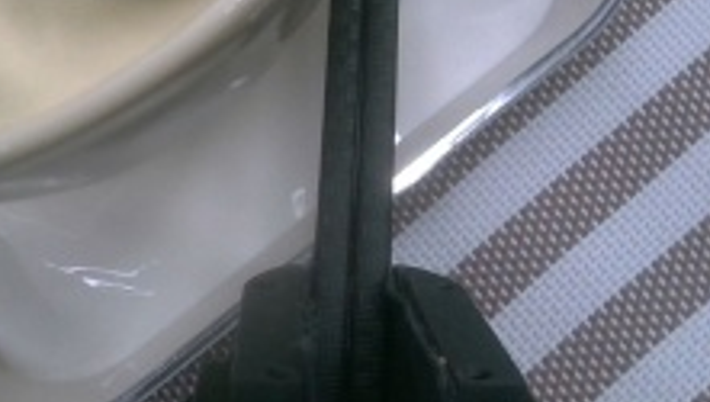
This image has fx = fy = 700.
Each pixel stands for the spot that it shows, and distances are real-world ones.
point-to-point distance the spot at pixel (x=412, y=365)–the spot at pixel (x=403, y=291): 12 mm.
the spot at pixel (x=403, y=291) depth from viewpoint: 91 mm.
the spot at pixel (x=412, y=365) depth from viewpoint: 81 mm.
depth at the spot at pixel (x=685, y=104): 139 mm.
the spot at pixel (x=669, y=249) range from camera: 134 mm.
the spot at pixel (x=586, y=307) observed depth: 131 mm.
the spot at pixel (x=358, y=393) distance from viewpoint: 89 mm.
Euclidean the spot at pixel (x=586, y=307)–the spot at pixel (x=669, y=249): 19 mm.
